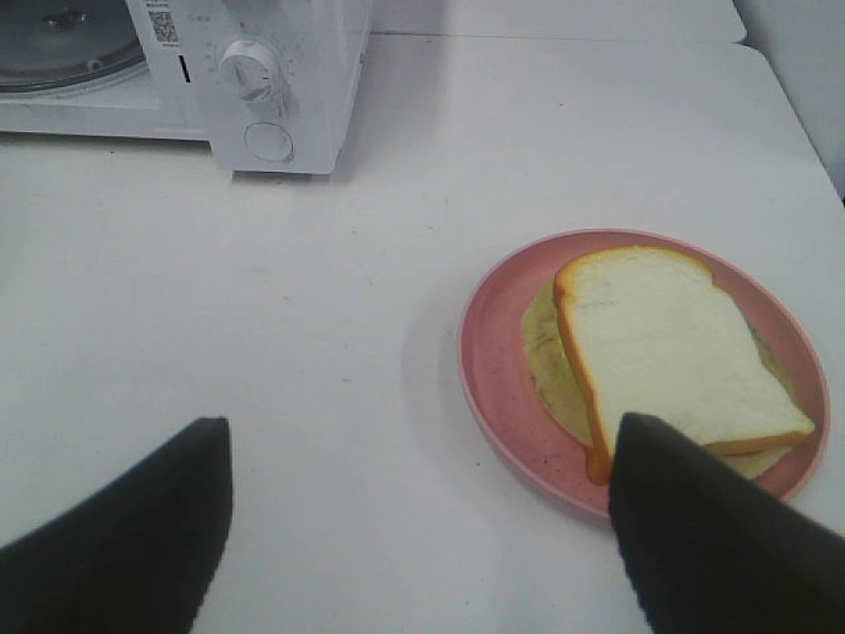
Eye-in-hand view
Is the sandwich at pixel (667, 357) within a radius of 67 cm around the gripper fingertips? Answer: yes
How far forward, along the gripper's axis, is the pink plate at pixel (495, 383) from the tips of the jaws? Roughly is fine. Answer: Roughly 26 cm.
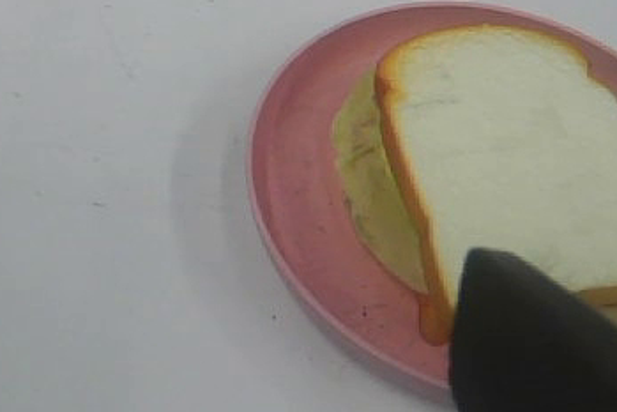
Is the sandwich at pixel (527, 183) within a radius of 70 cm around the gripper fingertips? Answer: yes
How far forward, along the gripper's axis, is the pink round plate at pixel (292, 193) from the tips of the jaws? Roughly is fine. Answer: Roughly 26 cm.
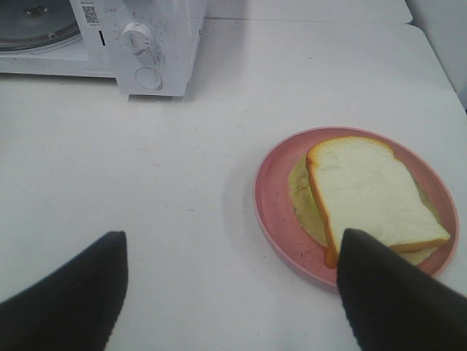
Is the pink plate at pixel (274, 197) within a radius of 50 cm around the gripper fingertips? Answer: yes
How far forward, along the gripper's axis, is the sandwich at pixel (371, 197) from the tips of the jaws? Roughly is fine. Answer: Roughly 22 cm.
